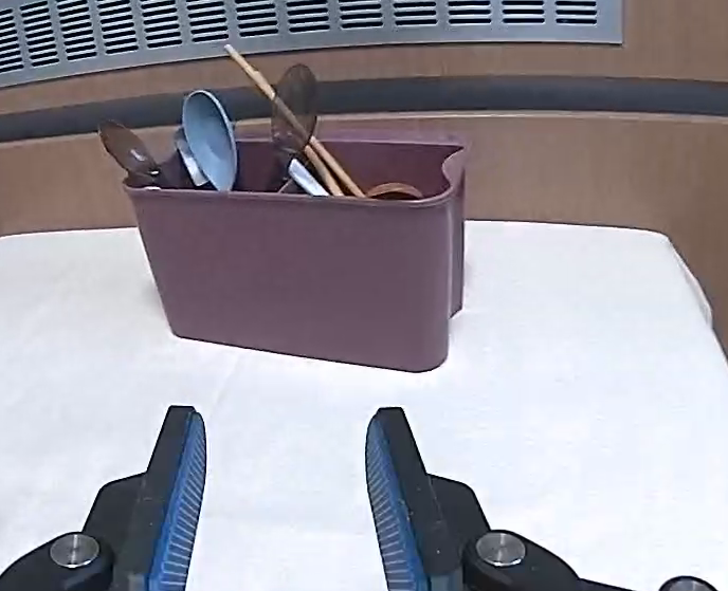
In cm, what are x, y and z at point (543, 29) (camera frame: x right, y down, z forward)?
(12.8, -18.1, 41.3)

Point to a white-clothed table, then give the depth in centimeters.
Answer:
(585,420), 31.7 centimeters

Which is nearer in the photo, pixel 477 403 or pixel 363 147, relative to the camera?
pixel 477 403

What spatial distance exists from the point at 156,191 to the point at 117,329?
0.387 feet

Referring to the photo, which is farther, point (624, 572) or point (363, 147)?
point (363, 147)

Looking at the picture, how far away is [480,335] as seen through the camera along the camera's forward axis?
385 mm

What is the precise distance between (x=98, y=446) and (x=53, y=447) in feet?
0.09

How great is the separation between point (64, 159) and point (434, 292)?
1.205 feet

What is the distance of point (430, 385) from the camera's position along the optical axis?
0.35 meters

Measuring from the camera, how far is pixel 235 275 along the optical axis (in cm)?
36.0

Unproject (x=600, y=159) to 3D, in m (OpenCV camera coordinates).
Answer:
(0.178, -0.099, 0.457)

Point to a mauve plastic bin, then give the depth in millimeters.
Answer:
(310, 272), 342 millimeters

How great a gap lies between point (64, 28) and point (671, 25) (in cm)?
46.4

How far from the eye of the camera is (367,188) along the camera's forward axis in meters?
0.39

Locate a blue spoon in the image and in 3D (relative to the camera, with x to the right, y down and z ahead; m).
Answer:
[212,140], at (-0.095, -0.098, 0.395)

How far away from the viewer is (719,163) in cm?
44.0

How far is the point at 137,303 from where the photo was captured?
441 mm

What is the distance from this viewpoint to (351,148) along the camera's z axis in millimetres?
379

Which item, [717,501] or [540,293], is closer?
[717,501]

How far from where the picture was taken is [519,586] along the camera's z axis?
7.7 centimetres
